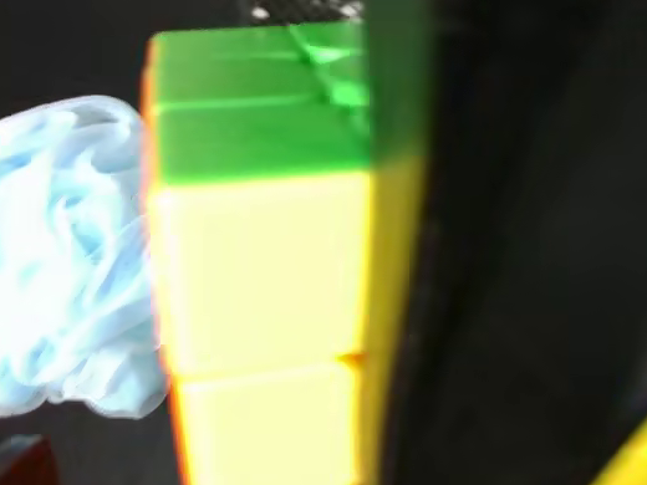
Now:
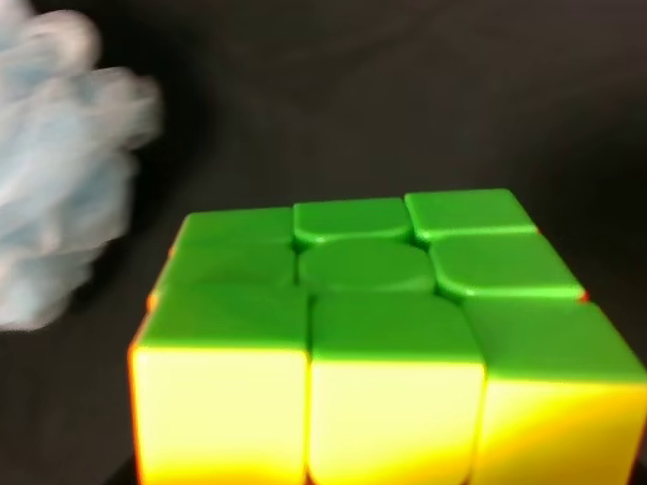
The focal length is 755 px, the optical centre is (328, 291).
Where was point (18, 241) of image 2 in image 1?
[133, 338]
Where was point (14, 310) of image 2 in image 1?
[123, 398]
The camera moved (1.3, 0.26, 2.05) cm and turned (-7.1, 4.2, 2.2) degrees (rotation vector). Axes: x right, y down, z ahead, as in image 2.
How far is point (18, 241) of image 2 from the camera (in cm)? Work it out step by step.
In image 1: (133, 338)
Lens distortion: small
Without the rotation = (133, 338) rotated by (7.1, -4.2, -2.2) degrees = (73, 253)
Shift in x = 73 − 18 = 55 px
Pixels from centre = 73 − 328 = -255 px
Depth = (focal length × move right − pixels from centre × move ahead) / shift = (755 × 1.3 − (-255) × 2.05) / 55 = (981.5 − (-522.75)) / 55 = 1504.25 / 55 = 27.4 cm
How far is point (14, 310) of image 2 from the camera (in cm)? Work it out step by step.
In image 1: (123, 398)
Lens distortion: small
Without the rotation = (123, 398) rotated by (7.1, -4.2, -2.2) degrees = (67, 314)
Shift in x = 67 − 14 = 53 px
Pixels from centre = 67 − 328 = -261 px
Depth = (focal length × move right − pixels from centre × move ahead) / shift = (755 × 1.3 − (-261) × 2.05) / 53 = (981.5 − (-535.05)) / 53 = 1516.55 / 53 = 28.6 cm
